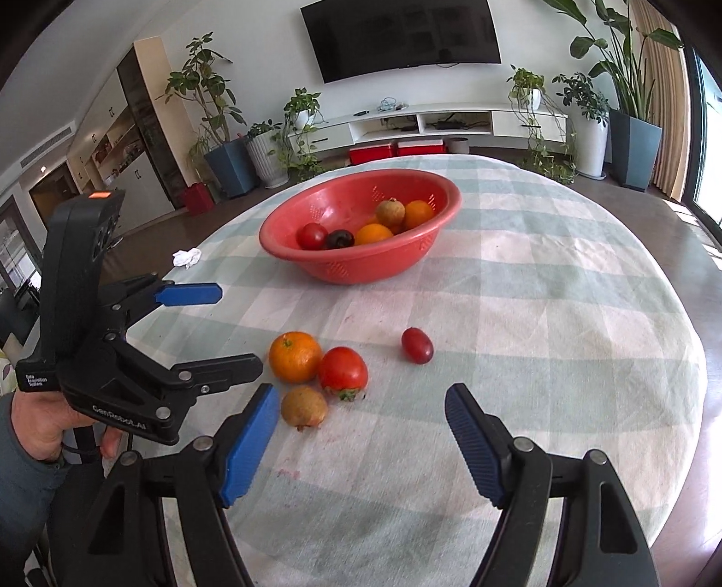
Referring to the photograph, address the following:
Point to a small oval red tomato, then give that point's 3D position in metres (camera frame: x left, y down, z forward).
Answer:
(417,346), at (-0.036, 0.034, 0.177)

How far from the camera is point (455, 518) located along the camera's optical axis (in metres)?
0.10

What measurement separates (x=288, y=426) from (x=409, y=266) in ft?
0.53

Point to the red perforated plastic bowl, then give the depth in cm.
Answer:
(341, 271), 22.2 cm

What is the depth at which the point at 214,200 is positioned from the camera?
2.53 meters

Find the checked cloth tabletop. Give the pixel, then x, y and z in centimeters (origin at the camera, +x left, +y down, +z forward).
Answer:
(543, 317), at (-13.7, 1.5, 18.0)

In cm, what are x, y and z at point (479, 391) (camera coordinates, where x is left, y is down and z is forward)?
(-7.3, 5.9, 15.6)

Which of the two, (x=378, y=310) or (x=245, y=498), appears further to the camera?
(x=378, y=310)

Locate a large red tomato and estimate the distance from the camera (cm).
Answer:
(341, 371), 16.1 cm

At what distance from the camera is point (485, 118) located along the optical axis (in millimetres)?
1612

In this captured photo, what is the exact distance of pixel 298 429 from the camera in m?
0.15

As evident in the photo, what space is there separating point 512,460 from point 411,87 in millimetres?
2335

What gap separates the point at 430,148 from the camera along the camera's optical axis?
1834mm

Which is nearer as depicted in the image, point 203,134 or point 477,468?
point 477,468

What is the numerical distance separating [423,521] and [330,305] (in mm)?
183

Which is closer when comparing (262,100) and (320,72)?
(320,72)

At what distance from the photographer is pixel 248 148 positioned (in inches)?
79.52

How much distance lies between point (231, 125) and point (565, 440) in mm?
2961

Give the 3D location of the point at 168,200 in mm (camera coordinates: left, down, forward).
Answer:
(2384, -1198, 2788)

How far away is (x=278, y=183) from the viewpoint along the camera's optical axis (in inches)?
88.62

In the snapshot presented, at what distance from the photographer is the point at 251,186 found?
2.40 metres
